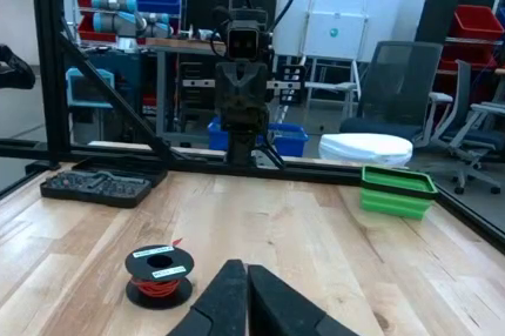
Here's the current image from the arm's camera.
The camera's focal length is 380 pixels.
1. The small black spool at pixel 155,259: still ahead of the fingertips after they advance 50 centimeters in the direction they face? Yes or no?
no
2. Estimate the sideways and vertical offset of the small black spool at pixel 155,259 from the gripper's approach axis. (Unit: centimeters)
6.7 centimeters left, 12.2 centimeters down
